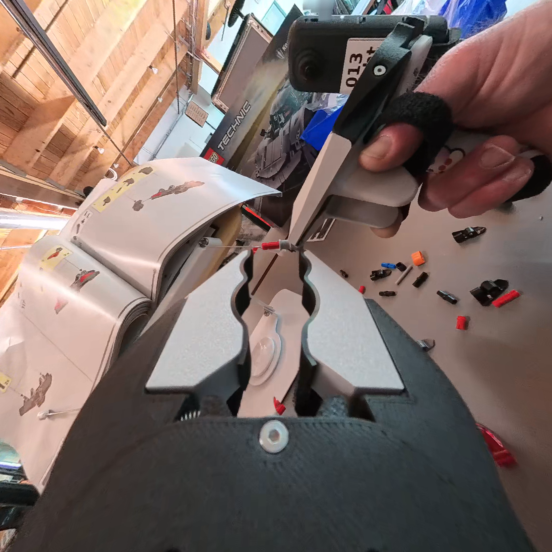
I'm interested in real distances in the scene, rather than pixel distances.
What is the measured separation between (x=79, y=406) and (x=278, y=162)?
0.574 metres

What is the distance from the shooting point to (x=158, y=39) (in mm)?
4401

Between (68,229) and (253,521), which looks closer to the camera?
(253,521)

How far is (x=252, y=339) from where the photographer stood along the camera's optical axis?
42.5 centimetres

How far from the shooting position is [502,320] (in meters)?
0.161

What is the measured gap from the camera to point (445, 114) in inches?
4.51

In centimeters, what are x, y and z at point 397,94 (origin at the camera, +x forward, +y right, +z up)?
(13.7, 7.2, 10.7)

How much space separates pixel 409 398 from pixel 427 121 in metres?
0.129

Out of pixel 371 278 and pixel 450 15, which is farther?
pixel 450 15

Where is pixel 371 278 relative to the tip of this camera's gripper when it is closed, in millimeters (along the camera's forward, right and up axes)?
(118, 111, -19)

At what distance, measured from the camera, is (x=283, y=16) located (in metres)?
4.267

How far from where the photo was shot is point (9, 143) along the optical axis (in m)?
3.195

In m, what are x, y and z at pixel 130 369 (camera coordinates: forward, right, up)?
(0.067, -0.042, -0.027)

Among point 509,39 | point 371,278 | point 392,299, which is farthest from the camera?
point 371,278

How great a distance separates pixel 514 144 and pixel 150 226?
12.01 inches

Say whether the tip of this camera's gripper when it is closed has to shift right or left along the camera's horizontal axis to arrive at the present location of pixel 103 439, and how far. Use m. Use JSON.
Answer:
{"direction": "left", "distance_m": 0.039}

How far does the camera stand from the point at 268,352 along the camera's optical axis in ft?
1.142

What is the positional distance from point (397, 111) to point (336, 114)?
1.185 ft

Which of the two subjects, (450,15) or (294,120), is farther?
(294,120)

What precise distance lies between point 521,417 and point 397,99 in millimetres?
190

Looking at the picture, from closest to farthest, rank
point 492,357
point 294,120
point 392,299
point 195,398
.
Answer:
point 195,398
point 492,357
point 392,299
point 294,120

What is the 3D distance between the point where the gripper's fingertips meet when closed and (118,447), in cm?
11.9

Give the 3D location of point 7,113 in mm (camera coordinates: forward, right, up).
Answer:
(2948, -3424, 2070)

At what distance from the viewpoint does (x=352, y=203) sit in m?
0.161

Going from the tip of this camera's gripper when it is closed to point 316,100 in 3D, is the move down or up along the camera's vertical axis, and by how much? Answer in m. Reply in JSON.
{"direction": "up", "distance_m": 0.391}

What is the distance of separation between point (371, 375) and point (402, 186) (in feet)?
0.366

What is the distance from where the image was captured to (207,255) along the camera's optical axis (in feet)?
0.864
